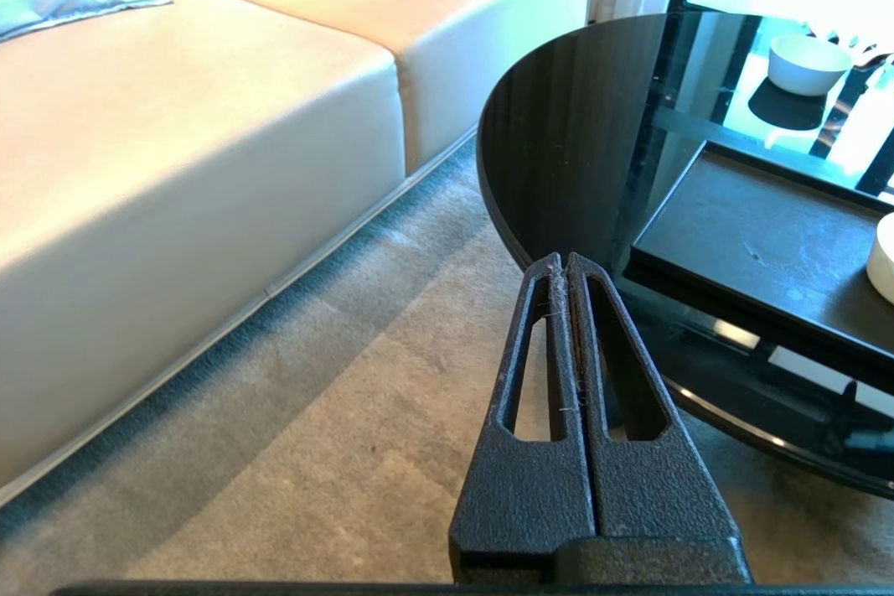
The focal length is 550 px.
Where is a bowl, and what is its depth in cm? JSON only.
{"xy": [808, 60], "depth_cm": 85.4}
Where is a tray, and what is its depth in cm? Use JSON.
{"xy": [757, 236], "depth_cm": 57.5}
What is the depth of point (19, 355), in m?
0.590
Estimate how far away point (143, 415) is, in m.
0.901
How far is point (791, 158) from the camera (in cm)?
69.9
